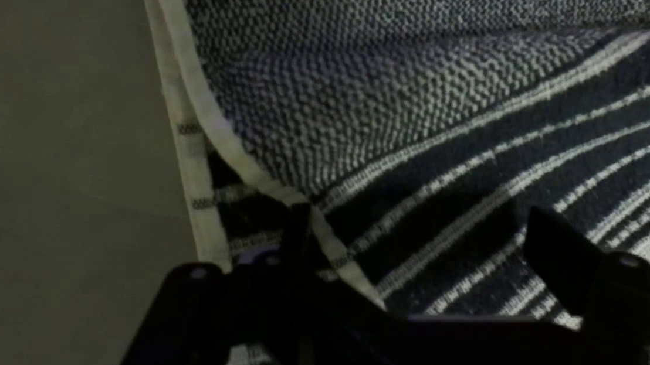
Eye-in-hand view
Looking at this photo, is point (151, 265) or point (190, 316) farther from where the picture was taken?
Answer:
Point (151, 265) is more distant.
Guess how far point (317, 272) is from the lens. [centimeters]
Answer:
Approximately 11.2 centimeters.
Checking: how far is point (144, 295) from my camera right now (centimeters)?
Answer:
I'd estimate 15.8 centimeters.
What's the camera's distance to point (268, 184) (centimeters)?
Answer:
About 14.4 centimeters.
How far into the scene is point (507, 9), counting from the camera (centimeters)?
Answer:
The depth is 17.5 centimeters.
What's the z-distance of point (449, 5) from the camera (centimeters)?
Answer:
About 17.2 centimeters from the camera.
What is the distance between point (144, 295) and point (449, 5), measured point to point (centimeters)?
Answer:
They're about 16.2 centimeters apart.
